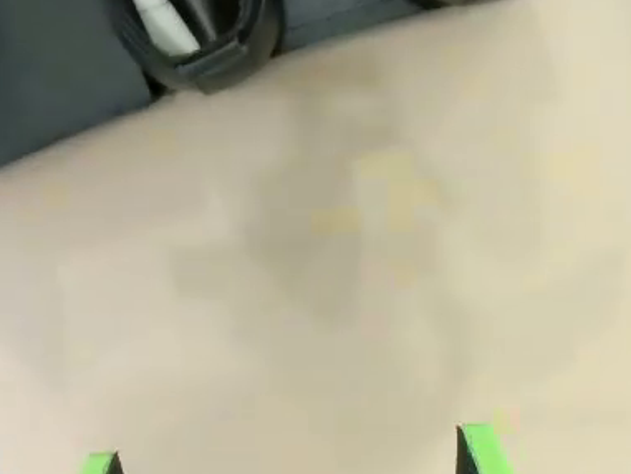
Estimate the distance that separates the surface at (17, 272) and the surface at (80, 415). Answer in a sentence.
The surface at (17, 272) and the surface at (80, 415) sit about 11.2 cm from each other.
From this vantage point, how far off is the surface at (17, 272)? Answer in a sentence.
In camera coordinates, the surface at (17, 272) has a depth of 37.8 cm.
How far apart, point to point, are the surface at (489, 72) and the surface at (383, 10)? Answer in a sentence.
The surface at (383, 10) lies at a distance from the surface at (489, 72) of about 9.6 cm.
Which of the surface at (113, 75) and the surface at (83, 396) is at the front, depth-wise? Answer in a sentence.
Out of the surface at (113, 75) and the surface at (83, 396), closest to the camera is the surface at (113, 75).
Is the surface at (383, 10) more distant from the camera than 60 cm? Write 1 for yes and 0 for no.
0
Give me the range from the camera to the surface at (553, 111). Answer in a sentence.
Seen from the camera, the surface at (553, 111) lies at a depth of 35.1 cm.
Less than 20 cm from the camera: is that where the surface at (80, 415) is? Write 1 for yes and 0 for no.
0
